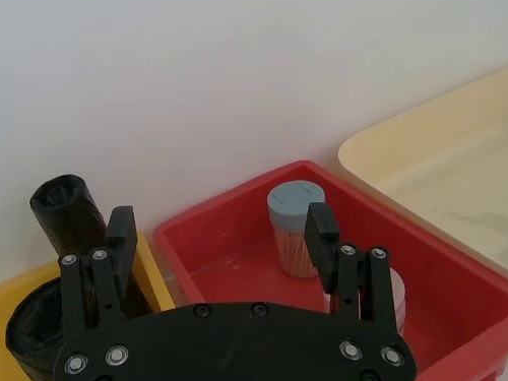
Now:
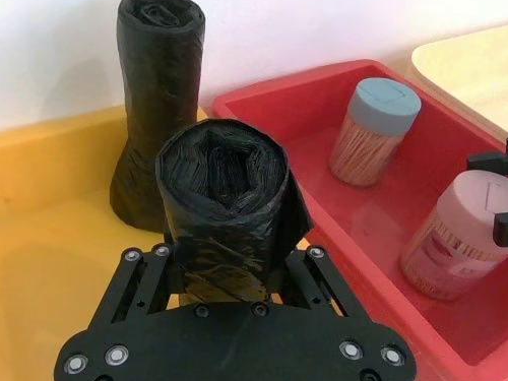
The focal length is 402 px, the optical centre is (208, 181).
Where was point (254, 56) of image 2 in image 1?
[183, 188]
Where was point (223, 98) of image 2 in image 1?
[164, 226]
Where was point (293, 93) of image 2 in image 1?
[230, 208]
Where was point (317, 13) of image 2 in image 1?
[226, 144]
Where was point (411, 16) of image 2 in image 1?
[330, 118]
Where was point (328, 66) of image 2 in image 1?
[262, 177]
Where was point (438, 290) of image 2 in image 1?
hidden
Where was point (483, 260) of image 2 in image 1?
hidden
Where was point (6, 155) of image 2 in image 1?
[2, 302]
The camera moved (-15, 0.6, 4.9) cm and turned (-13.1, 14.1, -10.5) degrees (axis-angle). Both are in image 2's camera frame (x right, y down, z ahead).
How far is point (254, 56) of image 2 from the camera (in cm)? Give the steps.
Same point in image 1: (183, 188)
Lens distortion: small
With the camera's turn undone = (183, 188) rotated by (13.1, -14.1, 10.5) degrees = (86, 78)
Disparity in x = 86 - 254 = -168 px
Pixels from centre = 86 - 208 = -122 px
Depth = (focal length × move right - pixels from centre × move ahead) / disparity = (402 × (-15) - (-122) × 4.9) / (-168) = (-6030 - (-597.8)) / (-168) = -5432.2 / (-168) = 32.3 cm
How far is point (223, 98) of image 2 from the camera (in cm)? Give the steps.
Same point in image 1: (164, 226)
Lens distortion: small
With the camera's turn undone = (164, 226) rotated by (13.1, -14.1, 10.5) degrees = (59, 115)
Disparity in x = 59 - 223 = -164 px
Pixels from centre = 59 - 208 = -149 px
Depth = (focal length × move right - pixels from centre × move ahead) / disparity = (402 × (-15) - (-149) × 4.9) / (-164) = (-6030 - (-730.1)) / (-164) = -5299.9 / (-164) = 32.3 cm
